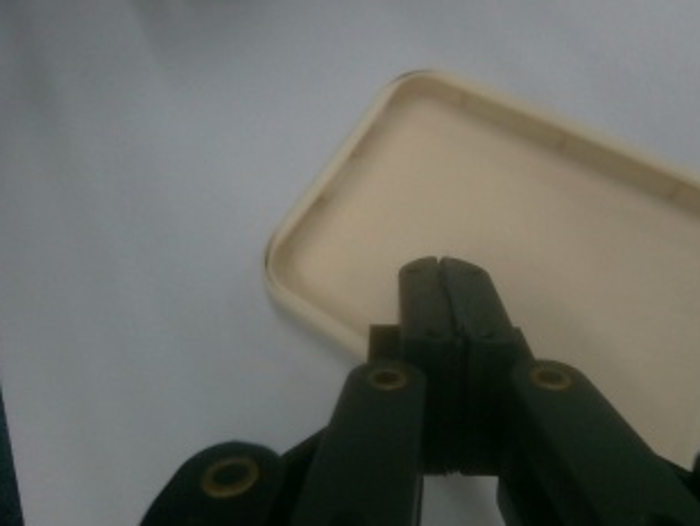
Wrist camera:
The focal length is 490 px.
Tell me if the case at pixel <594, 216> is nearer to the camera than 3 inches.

Nope

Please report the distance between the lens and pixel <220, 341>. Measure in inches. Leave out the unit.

5.3

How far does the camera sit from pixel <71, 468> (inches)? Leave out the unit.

5.2

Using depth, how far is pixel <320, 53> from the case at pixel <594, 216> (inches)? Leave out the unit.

3.9

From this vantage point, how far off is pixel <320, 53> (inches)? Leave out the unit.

6.3

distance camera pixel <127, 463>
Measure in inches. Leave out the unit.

5.1

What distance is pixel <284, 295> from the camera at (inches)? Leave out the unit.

5.2

